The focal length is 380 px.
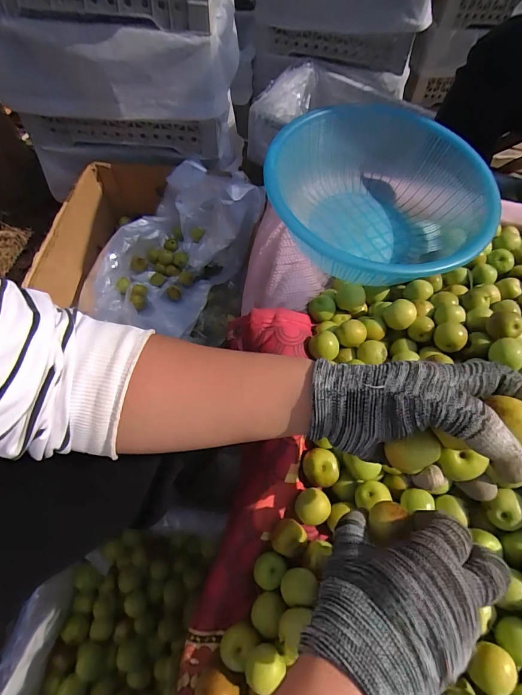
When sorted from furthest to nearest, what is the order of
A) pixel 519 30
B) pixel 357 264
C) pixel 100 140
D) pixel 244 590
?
pixel 100 140 → pixel 519 30 → pixel 357 264 → pixel 244 590

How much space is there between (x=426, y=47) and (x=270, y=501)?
1.265m

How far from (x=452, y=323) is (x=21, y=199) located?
3.896 ft

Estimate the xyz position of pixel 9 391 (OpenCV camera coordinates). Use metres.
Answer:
(-0.154, 0.027, 0.236)

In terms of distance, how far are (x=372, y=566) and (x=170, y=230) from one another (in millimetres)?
876

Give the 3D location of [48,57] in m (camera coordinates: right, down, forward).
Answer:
(-0.423, -0.577, 0.765)

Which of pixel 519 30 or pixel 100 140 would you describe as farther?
pixel 100 140

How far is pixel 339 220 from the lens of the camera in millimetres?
543

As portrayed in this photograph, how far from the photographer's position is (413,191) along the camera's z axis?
55.1 cm

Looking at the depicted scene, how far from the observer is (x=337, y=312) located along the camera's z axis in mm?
482

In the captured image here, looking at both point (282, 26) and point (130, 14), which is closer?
point (130, 14)

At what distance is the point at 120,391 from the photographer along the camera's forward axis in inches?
10.52

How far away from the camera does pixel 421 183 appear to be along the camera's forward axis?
1.790ft

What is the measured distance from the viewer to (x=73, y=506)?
1.153ft

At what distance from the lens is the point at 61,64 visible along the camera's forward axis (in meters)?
0.764

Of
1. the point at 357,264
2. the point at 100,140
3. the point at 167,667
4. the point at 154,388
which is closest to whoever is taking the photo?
the point at 154,388

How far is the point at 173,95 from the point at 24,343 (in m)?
0.731

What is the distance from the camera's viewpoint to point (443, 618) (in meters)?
0.211

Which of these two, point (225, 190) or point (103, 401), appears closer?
point (103, 401)

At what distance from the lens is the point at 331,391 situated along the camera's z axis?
0.247 m

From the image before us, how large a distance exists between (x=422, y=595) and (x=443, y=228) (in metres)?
0.460

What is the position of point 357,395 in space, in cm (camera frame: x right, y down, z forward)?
(6.0, 3.0, 23.8)

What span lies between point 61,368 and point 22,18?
86.1 cm
